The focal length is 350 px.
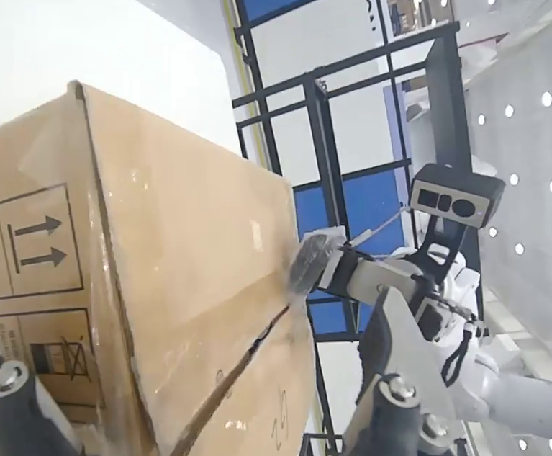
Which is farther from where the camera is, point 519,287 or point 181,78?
point 519,287

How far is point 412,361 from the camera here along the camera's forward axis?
0.321 feet

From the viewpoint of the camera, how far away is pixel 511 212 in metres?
5.30

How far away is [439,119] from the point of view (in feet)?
3.50

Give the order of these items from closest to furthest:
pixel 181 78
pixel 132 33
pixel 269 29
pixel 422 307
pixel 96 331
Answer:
pixel 96 331 → pixel 422 307 → pixel 132 33 → pixel 181 78 → pixel 269 29

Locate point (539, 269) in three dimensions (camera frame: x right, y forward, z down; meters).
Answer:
(3.583, 5.173, 0.579)

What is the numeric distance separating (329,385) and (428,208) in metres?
3.10

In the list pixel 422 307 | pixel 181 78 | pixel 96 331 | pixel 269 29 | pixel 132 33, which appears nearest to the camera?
pixel 96 331

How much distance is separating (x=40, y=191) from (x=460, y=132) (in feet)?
3.36

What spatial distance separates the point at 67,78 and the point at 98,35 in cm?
8.5

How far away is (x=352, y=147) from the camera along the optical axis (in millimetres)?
3082

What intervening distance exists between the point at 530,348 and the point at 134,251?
6.36m

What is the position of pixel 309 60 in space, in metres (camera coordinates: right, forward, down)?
(0.250, 2.976, -1.320)

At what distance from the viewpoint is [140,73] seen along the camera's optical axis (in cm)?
41.8

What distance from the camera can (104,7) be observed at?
368mm

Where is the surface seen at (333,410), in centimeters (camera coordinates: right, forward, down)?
(54.7, 309.6, 167.4)

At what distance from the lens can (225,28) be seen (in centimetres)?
296.7

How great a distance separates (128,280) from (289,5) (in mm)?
3352

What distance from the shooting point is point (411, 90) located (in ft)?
9.94

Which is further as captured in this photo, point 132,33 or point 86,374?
point 132,33

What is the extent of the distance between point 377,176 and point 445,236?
9.238ft

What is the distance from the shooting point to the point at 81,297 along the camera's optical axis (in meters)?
0.09

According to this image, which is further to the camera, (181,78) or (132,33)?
(181,78)
